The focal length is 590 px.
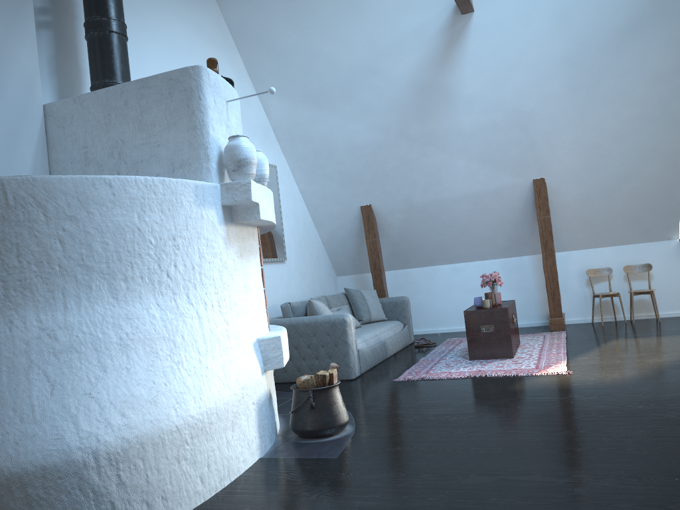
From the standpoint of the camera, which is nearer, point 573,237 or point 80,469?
point 80,469

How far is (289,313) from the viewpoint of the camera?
5954 millimetres

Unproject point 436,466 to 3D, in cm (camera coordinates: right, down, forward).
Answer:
(47, 104, 289)

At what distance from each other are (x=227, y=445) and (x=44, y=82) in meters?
2.86

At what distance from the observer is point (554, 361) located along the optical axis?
17.1 feet

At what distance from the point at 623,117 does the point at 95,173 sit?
545 centimetres

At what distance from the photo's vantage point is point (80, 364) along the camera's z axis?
2.55 meters

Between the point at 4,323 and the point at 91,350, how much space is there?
0.38 m

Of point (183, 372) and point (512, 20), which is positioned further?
point (512, 20)

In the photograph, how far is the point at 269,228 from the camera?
4.19m

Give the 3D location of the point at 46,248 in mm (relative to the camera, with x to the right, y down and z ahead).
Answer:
(-1335, -29, 2675)

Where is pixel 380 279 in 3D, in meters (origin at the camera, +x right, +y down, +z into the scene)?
(0.55, 0.34, 8.01)

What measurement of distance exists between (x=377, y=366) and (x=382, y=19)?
3645 millimetres

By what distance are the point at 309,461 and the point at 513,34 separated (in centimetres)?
486

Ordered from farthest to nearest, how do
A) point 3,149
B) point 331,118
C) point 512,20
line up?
point 331,118, point 512,20, point 3,149

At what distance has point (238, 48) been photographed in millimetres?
6776

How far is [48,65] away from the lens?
13.6 ft

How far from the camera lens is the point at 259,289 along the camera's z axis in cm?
383

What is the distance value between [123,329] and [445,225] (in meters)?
5.71

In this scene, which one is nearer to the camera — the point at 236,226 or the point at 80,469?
the point at 80,469

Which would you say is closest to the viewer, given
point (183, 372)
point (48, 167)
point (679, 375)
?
point (183, 372)

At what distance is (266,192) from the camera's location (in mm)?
3745

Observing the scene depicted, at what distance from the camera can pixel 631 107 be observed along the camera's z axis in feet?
20.8
